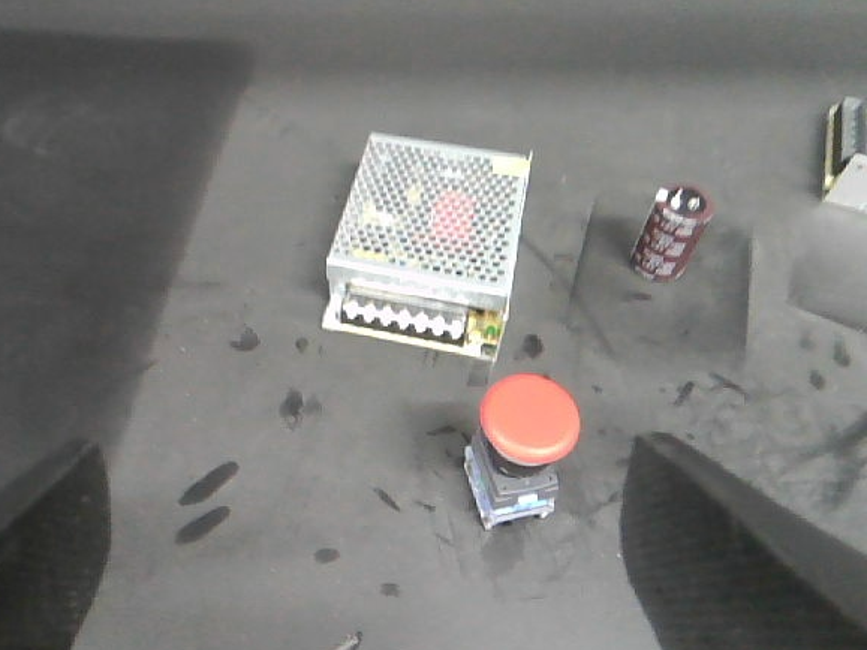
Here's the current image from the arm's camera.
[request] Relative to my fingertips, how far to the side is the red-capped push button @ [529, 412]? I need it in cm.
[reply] Right: 6.6 centimeters.
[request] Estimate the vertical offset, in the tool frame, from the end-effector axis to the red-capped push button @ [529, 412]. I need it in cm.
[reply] Down: 7.7 centimeters.
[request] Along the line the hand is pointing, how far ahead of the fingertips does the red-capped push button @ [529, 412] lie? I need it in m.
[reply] 0.154 meters.
